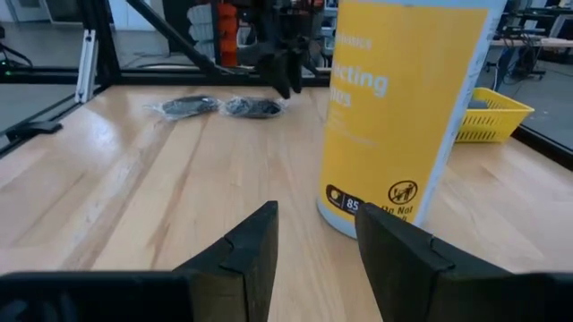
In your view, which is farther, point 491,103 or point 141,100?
point 141,100

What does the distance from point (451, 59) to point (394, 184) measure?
9.5cm

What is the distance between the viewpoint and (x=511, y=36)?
2.17 meters

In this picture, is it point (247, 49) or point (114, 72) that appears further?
point (114, 72)

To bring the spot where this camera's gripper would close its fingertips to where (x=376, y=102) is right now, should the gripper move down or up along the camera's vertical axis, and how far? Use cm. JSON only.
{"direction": "up", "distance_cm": 6.0}

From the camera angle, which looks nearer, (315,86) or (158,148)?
(158,148)

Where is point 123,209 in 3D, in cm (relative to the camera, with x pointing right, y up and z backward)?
(-16.3, -4.6, -28.5)

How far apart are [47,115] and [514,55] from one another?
3306 millimetres

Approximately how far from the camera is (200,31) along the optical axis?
8.227 ft

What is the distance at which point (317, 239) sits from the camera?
26.3 centimetres

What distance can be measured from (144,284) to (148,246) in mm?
241

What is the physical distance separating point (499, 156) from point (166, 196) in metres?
0.45

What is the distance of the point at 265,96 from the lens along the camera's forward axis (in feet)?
2.00

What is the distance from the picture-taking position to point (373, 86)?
0.637 feet

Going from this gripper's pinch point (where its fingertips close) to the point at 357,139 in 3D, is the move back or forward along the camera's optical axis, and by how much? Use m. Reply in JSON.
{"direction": "forward", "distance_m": 0.108}

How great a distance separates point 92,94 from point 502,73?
3.20 metres

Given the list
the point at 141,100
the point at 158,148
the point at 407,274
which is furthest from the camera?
the point at 141,100

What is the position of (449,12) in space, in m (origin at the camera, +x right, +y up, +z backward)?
(0.092, 0.085, -0.163)

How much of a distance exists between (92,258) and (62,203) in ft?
0.31

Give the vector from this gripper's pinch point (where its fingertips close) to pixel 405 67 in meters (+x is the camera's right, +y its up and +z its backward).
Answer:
(0.063, 0.078, -0.072)

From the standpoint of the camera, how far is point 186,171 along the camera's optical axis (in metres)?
0.35

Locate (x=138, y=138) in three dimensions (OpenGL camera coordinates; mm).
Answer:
(-216, 35, -417)

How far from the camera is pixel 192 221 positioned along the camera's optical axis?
0.905ft

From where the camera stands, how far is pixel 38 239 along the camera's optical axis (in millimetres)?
248

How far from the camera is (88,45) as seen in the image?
549 millimetres

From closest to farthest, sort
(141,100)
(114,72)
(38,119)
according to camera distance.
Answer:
(38,119), (141,100), (114,72)

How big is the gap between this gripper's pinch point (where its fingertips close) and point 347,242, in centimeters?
16.6
